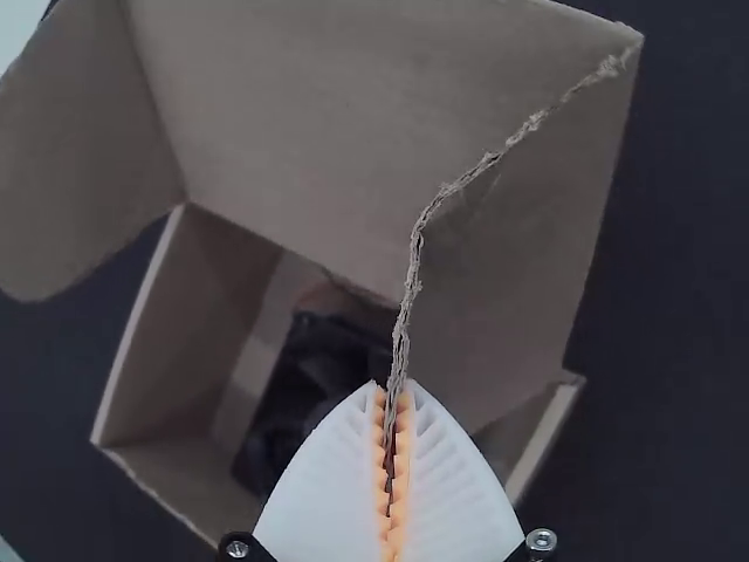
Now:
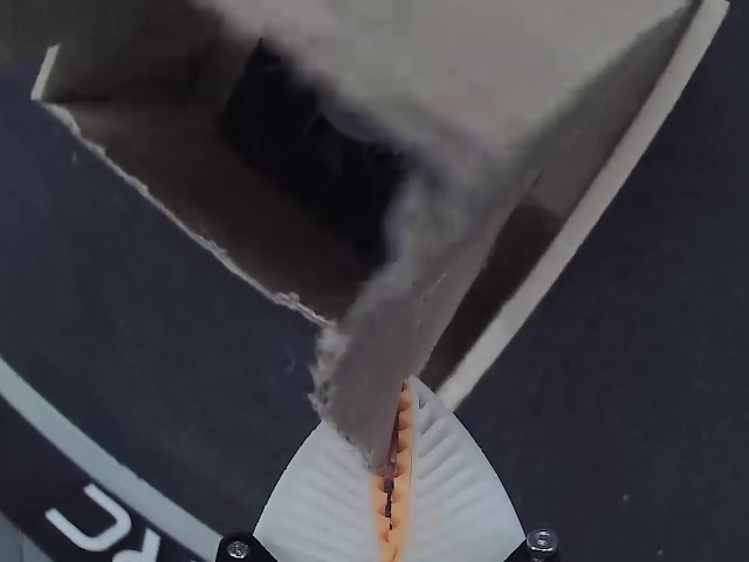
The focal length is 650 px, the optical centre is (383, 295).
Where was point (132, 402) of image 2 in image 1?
out of view
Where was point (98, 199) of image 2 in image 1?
[133, 491]
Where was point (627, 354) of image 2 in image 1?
out of view
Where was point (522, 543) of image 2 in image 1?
on the gripper
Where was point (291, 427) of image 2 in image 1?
out of view
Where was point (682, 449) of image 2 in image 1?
out of view
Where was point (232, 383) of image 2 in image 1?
out of view
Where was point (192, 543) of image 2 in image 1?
out of view
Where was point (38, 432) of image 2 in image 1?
out of view
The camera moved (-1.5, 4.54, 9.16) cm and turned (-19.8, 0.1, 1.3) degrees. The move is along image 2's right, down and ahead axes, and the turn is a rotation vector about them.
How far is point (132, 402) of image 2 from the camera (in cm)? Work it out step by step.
In image 1: out of view, so can't triangulate
Estimated depth ≈ 30.7 cm
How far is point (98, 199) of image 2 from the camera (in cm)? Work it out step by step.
In image 1: (133, 491)
Lens distortion: too large to triangulate
Estimated depth ≈ 29.0 cm
